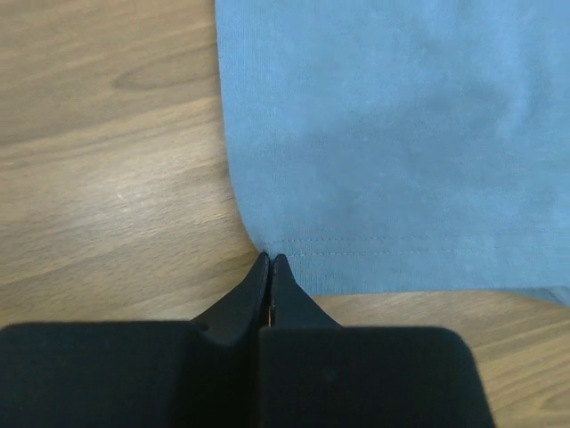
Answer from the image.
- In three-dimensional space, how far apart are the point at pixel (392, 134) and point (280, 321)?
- 10.4 cm
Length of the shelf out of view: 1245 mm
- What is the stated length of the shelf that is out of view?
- 1245 mm
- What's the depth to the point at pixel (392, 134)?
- 15.1 cm
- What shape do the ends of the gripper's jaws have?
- The ends of the jaws taper to narrow points.
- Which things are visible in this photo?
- The photo shows a blue cloth, a wooden surface and the dark jaws of a gripper.
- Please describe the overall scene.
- A piece of blue fabric lies on a brown surface with a wood-grain pattern. The dark, pointed jaws of a gripper extend from the bottom of the view and meet at the fabric's nearest corner.
